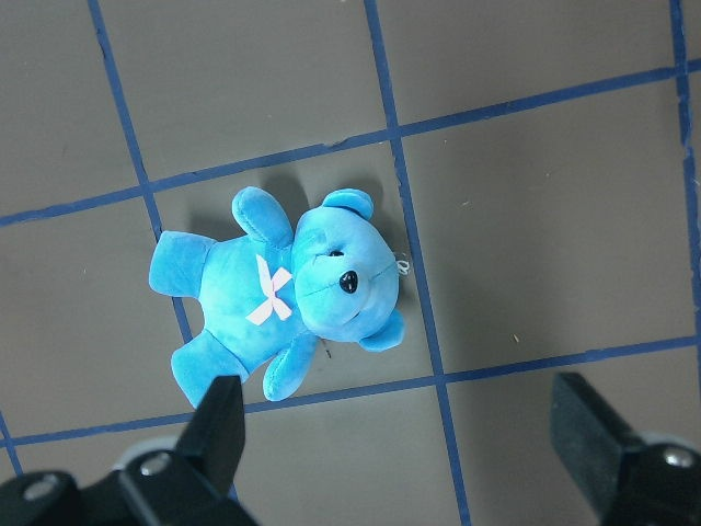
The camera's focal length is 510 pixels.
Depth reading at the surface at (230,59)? 45.0 cm
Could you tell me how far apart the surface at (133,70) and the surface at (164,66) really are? 3.1 cm
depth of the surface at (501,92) 43.2 cm
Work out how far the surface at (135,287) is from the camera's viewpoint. 49.3 cm
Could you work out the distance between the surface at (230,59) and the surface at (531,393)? 40.8 cm
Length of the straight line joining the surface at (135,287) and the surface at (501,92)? 38.3 cm
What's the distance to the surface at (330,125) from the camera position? 45.0 cm
